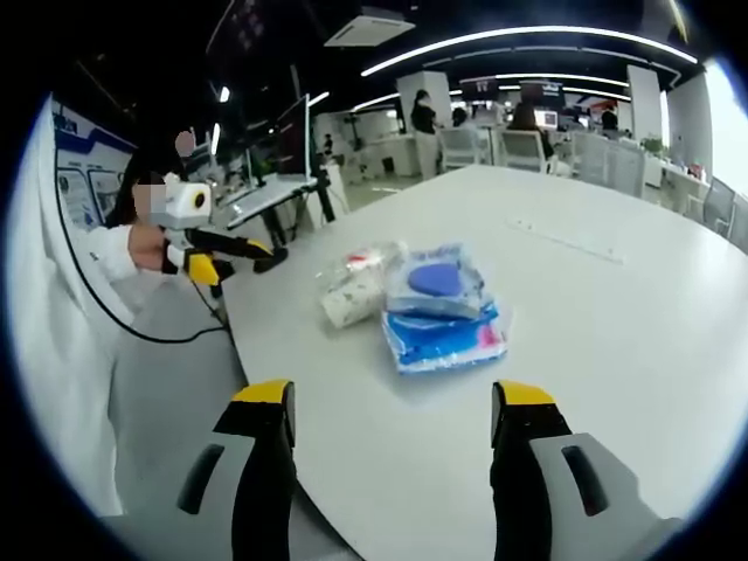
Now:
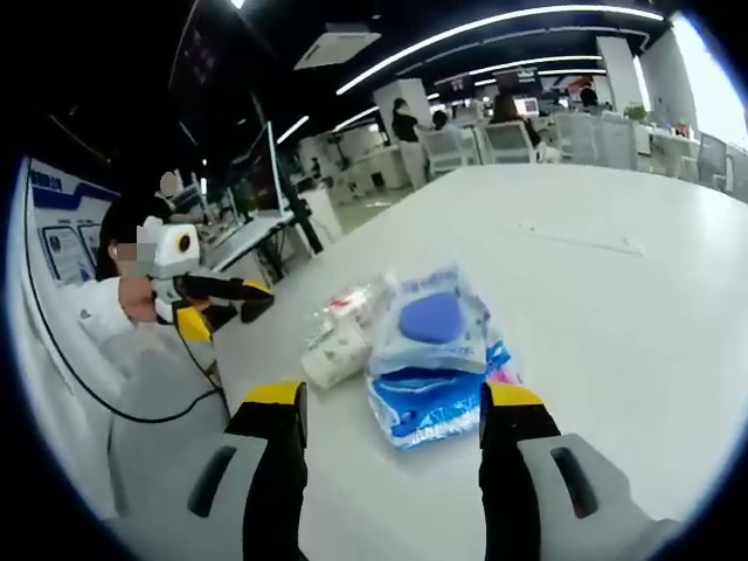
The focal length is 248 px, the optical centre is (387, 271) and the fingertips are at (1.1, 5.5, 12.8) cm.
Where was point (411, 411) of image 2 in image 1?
[415, 347]
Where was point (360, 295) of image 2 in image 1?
[376, 254]
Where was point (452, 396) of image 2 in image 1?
[450, 337]
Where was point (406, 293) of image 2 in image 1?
[414, 261]
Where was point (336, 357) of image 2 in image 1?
[353, 299]
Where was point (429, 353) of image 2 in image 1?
[434, 300]
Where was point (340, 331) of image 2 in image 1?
[358, 279]
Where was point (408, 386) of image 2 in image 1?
[416, 323]
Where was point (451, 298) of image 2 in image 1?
[453, 269]
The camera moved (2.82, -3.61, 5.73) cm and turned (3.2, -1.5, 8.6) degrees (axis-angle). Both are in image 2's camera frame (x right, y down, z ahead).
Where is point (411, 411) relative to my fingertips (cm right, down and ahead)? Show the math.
Same point in image 1: (415, 347)
Lens distortion: too large to triangulate
Estimated depth ≈ 19.3 cm
Right of the camera ≈ 2.2 cm
Down from the camera ≈ 12.4 cm
Offset = (right, down, depth) − fingertips = (2.2, 12.4, 19.3) − (1.1, 5.5, 12.8) = (1.1, 6.9, 6.5) cm
Between the fingers? no
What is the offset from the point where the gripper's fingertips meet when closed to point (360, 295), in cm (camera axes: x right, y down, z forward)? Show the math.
Same point in image 1: (376, 254)
Lens distortion: small
With the camera's turn undone = (376, 254) rotated by (-3.2, 1.5, -8.6) degrees = (381, 269)
Parallax in y = 269 − 295 = -26 px
Pixels from centre = 269 − 271 = -2 px
Depth = (focal length × move down − pixels from centre × move ahead) / parallax = (248 × (-3.61) − (-2) × 5.73) / (-26) = (-895.28 − (-11.46)) / (-26) = -883.82 / (-26) = 34.0 cm
Right of the camera = (x − centre x) × depth / focal length = (360 − 387) × 34.0 / 248 = -3.7 cm
Down from the camera = (y − centre y) × depth / focal length = (295 − 271) × 34.0 / 248 = 3.3 cm
Offset = (right, down, depth) − fingertips = (-3.7, 3.3, 34.0) − (1.1, 5.5, 12.8) = (-4.8, -2.2, 21.2) cm
Between the fingers? no
